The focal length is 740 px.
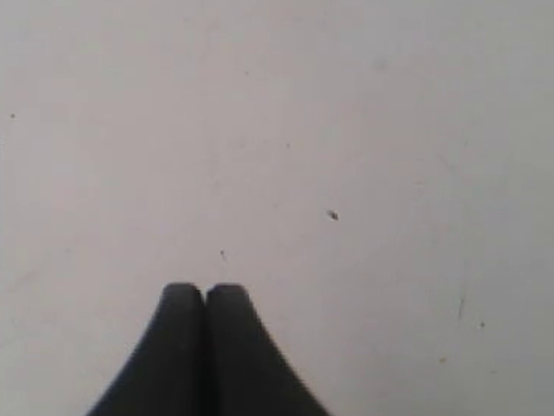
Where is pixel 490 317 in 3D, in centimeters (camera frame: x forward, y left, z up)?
(24.9, -6.7, -3.4)

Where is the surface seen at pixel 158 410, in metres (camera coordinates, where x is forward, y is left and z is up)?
(0.081, 0.013, -0.022)

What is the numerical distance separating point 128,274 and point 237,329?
0.179m

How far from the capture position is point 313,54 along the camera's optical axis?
33.2cm

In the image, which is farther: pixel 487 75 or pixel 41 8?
pixel 41 8

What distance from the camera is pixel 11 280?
0.276 metres

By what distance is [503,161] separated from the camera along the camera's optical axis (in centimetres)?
28.7

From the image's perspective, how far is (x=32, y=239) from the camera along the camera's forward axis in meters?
0.286

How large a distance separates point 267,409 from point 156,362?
16 mm

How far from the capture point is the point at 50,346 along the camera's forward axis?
10.13 inches

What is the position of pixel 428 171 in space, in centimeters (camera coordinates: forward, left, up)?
(28.7, -5.7, 1.4)

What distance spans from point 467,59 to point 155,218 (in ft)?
0.487

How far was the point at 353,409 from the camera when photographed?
23.3 cm

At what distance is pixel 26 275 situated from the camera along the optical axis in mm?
277

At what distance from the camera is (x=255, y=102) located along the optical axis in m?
0.318

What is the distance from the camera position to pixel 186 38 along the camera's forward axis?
347mm

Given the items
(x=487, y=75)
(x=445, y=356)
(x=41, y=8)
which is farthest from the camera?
(x=41, y=8)

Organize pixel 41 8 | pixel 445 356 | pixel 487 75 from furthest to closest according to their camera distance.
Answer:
1. pixel 41 8
2. pixel 487 75
3. pixel 445 356

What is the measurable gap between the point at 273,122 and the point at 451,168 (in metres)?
0.073

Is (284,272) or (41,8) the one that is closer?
(284,272)

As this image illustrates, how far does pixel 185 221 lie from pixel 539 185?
0.424 feet

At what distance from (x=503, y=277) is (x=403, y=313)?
0.035 m

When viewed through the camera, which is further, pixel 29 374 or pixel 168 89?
pixel 168 89
